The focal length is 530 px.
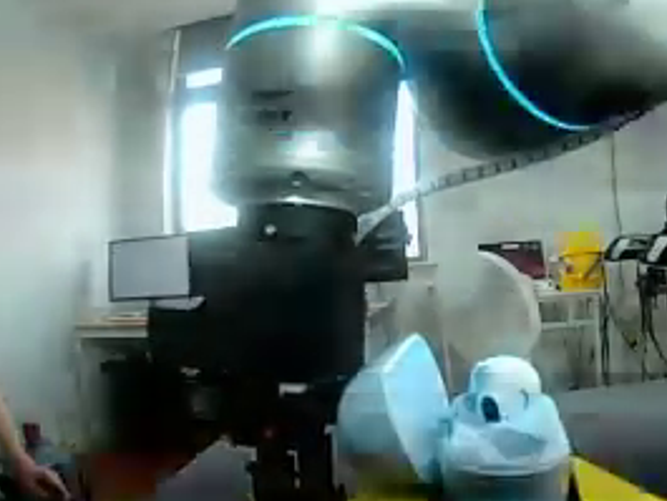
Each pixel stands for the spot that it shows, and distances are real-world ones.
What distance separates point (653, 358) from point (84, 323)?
9.394 feet

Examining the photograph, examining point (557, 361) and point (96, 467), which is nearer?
point (557, 361)

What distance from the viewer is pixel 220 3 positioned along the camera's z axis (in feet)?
9.536

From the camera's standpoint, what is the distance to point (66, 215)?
2683mm

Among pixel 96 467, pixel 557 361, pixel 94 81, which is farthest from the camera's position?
pixel 94 81

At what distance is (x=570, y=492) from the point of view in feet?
0.302

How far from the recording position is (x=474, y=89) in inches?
9.81

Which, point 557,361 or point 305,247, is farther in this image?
point 557,361

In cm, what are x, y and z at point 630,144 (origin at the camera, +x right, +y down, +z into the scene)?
(152.1, -57.7, 241.6)

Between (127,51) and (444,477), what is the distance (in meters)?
3.597

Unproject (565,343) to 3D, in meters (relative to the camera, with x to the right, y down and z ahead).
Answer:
(1.027, 0.426, 2.190)

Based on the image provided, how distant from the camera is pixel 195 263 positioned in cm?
270.7

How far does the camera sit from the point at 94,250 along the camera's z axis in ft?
9.433

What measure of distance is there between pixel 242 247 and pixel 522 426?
18.0 centimetres

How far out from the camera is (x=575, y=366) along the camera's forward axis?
2175 mm

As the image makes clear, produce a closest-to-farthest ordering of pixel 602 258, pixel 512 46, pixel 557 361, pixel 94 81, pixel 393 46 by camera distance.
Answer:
1. pixel 512 46
2. pixel 393 46
3. pixel 602 258
4. pixel 557 361
5. pixel 94 81

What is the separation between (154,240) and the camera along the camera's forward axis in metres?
2.781

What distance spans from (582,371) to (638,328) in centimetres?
32.8

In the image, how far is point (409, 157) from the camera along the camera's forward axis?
2.814 m

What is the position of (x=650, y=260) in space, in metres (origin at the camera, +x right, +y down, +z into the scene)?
(1.052, 0.031, 1.544)

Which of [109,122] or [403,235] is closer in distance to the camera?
[403,235]

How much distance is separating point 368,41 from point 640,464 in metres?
0.400

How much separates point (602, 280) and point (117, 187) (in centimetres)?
276.2
